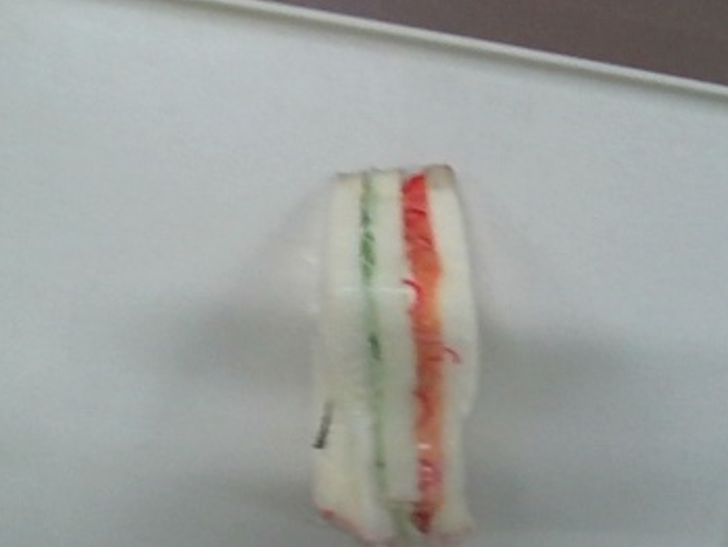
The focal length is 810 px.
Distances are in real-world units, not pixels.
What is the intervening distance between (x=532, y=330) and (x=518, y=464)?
6.0 centimetres

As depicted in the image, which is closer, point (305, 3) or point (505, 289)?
point (305, 3)

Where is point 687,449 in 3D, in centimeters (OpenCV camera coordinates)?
(14.5, 7.9, 35.1)

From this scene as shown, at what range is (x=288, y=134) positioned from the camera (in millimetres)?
322

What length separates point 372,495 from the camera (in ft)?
0.81

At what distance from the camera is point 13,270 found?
323mm

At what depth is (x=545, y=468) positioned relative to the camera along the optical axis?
0.35m

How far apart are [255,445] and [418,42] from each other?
0.574ft

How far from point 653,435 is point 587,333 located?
0.189ft

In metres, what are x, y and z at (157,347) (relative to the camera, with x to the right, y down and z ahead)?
(-0.084, 0.031, 0.331)

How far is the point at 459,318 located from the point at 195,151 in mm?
124

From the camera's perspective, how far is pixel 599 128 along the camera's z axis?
1.075 feet

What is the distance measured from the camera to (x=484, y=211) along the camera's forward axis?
1.084 ft

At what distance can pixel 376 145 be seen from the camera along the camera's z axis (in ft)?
1.06

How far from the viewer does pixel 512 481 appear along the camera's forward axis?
349mm

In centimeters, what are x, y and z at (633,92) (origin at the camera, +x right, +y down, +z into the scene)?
(10.7, -7.1, 32.6)

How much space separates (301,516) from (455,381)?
0.399ft

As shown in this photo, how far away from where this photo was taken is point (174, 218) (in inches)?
12.76

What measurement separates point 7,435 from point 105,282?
0.254 ft
